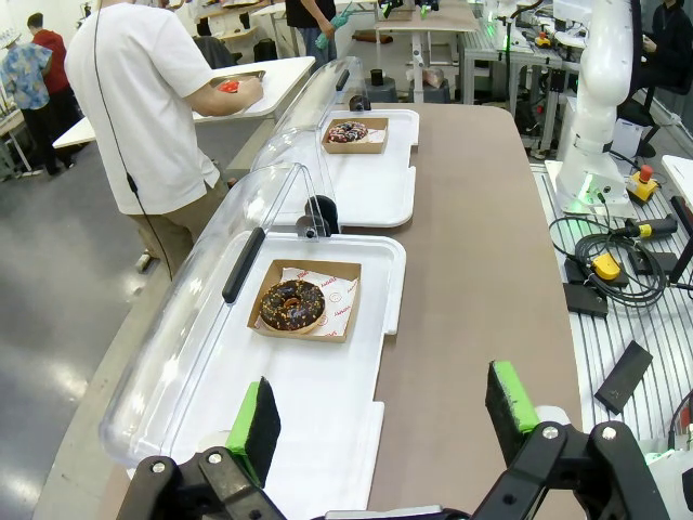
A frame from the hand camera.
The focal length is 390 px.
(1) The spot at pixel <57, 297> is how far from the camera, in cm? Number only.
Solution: 194.1
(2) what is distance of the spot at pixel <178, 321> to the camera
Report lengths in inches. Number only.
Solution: 15.1
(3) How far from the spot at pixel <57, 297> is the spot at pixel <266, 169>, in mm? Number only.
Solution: 2179
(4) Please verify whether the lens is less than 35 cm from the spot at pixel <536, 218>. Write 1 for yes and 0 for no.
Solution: 0
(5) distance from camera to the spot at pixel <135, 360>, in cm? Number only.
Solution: 35.1
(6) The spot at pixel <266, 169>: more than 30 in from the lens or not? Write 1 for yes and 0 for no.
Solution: 0
